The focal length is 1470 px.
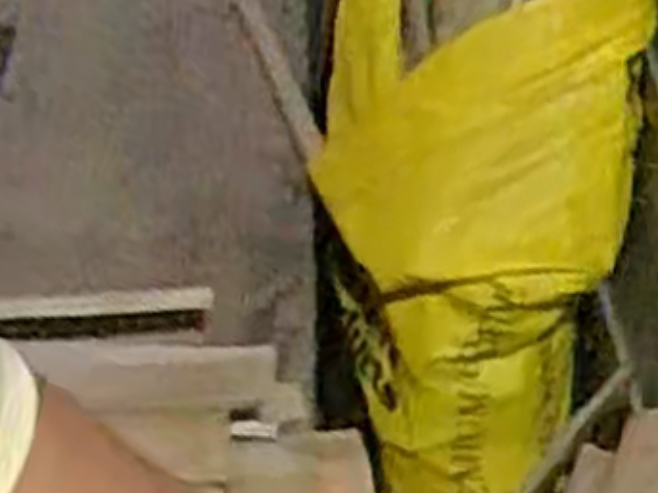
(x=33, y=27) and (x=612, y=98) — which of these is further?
(x=33, y=27)

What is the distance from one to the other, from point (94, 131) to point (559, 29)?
0.47m

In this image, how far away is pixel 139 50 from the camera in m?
1.35

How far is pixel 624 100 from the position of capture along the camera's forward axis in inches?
39.51

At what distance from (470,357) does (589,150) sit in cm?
16.4

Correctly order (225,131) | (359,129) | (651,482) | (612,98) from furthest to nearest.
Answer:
(225,131)
(359,129)
(612,98)
(651,482)

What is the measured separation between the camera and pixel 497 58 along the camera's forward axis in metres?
1.02

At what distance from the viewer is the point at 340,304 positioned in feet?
3.55

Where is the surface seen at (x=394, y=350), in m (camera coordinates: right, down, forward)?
(0.046, 0.073, 1.045)

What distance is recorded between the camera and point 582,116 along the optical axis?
969mm

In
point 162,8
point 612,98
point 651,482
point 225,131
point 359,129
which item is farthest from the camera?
point 162,8

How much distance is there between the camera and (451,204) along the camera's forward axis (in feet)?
3.37

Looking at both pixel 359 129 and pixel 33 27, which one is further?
pixel 33 27

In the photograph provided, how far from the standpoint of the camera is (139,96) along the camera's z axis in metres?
1.31

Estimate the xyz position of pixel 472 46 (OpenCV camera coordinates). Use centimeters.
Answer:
(10.2, -14.2, 103.5)

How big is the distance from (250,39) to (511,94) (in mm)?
359

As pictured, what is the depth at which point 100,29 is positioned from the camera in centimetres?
137.6

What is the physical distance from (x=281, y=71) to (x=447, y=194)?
0.26 meters

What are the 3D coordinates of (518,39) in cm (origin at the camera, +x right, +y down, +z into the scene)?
(13.1, -14.3, 100.2)

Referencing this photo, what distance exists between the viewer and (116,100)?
1309 millimetres

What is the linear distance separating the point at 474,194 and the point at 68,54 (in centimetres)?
49.2

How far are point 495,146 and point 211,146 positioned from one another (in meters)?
0.32

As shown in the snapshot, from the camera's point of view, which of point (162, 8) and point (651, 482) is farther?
point (162, 8)
